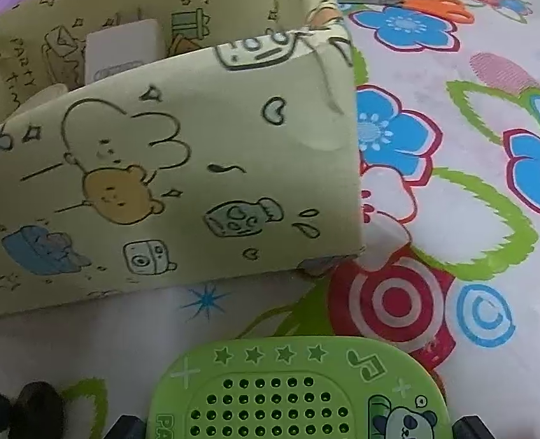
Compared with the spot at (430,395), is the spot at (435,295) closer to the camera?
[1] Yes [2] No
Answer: [2] No
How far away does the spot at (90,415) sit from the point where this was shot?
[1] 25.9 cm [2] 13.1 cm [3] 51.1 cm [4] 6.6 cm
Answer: [2] 13.1 cm
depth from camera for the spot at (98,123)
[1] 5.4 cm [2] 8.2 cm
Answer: [2] 8.2 cm
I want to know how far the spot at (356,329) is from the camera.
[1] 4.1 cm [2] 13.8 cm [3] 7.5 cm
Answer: [2] 13.8 cm
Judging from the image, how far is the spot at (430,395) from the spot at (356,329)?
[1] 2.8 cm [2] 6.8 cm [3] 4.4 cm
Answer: [3] 4.4 cm
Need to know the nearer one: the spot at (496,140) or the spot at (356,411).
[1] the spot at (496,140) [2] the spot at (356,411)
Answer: [2] the spot at (356,411)
